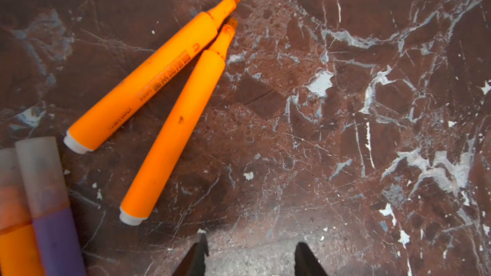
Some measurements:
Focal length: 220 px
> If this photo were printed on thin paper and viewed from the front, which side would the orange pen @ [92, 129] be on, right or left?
left
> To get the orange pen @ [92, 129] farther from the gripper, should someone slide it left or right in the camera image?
left
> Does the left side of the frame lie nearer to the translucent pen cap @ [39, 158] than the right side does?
yes
